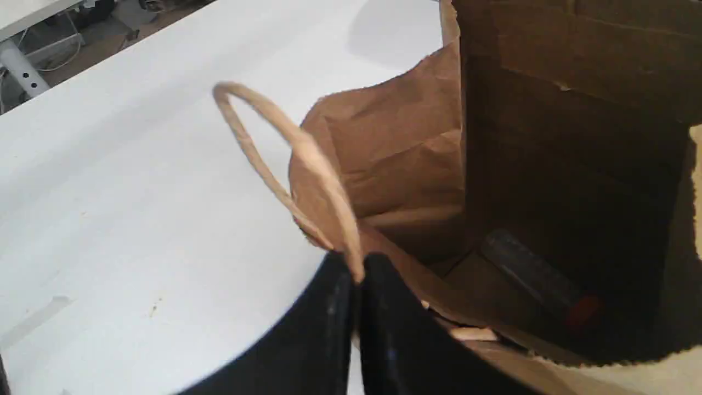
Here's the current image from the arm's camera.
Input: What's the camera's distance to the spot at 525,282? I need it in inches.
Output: 14.0 inches
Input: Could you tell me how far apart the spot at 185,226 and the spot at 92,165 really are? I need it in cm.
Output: 21.4 centimeters
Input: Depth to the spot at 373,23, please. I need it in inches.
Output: 30.9 inches
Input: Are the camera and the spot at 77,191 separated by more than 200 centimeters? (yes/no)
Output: No
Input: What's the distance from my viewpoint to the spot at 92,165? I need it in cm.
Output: 67.9 centimeters
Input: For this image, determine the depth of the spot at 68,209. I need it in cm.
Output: 62.5 centimeters
